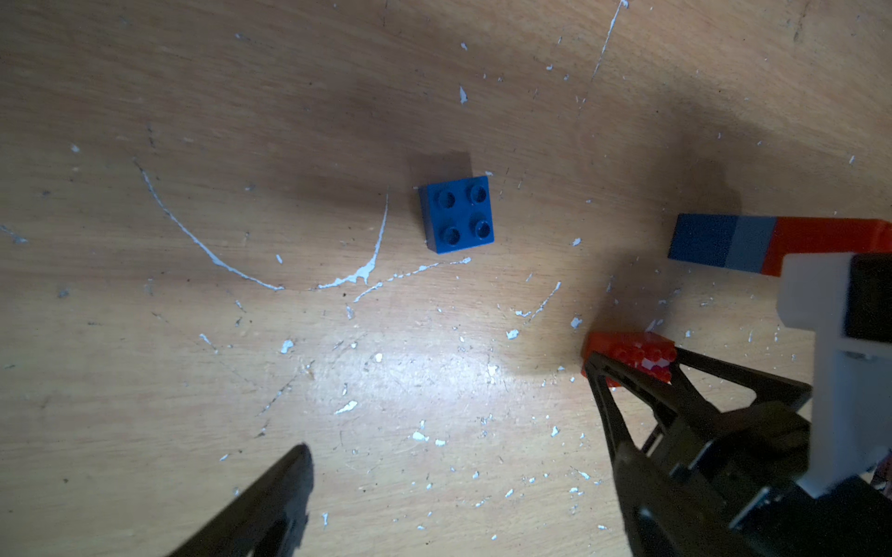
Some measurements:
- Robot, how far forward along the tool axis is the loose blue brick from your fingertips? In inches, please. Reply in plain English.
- Along the gripper's pointing direction, the loose blue brick lies ahead of the fingertips by 3.5 inches.
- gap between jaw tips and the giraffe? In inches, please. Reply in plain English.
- The giraffe lies roughly 8.3 inches from the fingertips.
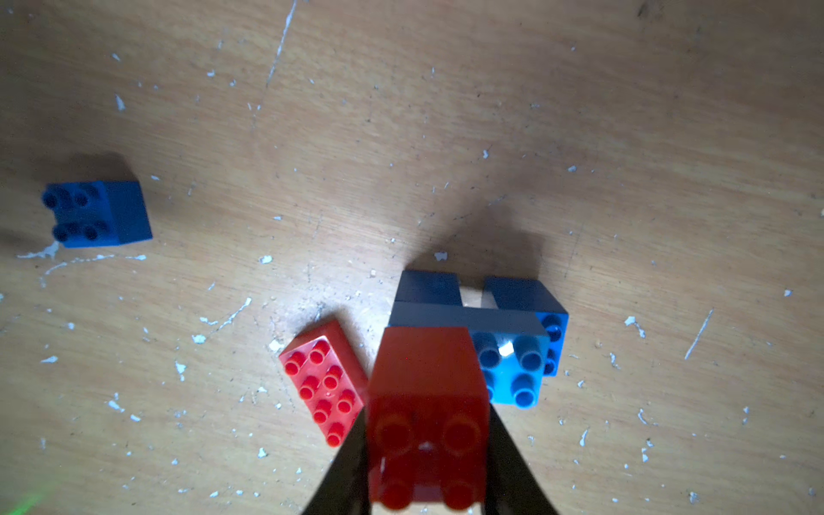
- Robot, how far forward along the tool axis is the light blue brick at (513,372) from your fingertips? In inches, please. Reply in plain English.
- Along the gripper's pointing direction, the light blue brick at (513,372) lies ahead of the fingertips by 0.8 inches.
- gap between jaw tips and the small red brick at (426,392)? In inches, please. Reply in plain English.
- The small red brick at (426,392) lies roughly 1.3 inches from the fingertips.
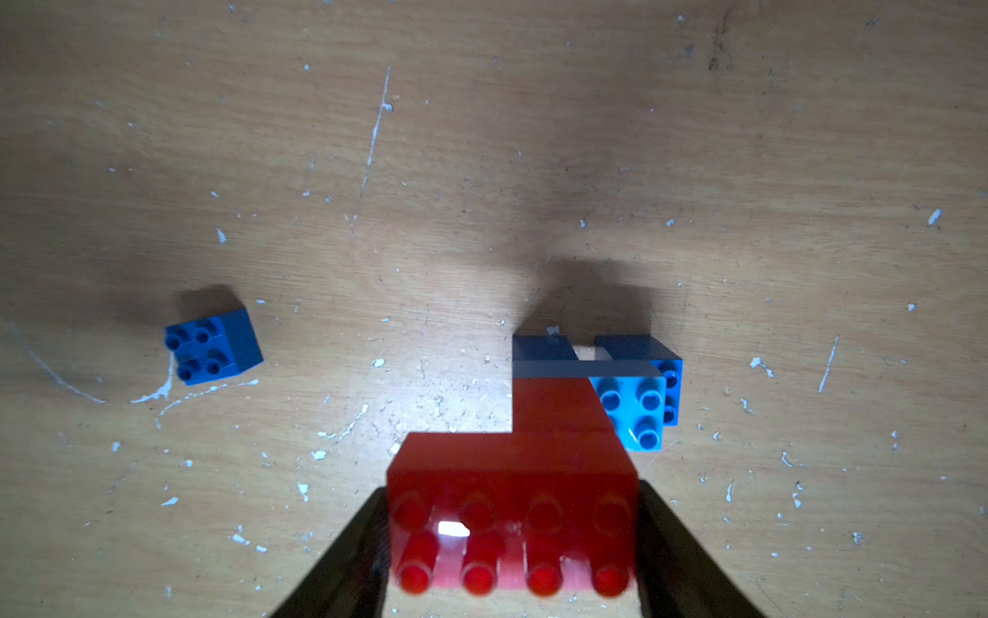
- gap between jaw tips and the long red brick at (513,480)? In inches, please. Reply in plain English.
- The long red brick at (513,480) lies roughly 0.8 inches from the fingertips.
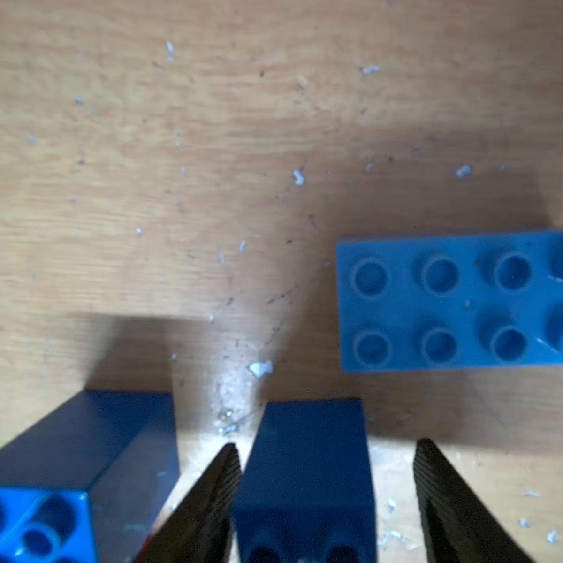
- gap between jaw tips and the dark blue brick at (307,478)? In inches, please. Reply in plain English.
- The dark blue brick at (307,478) lies roughly 1.0 inches from the fingertips.
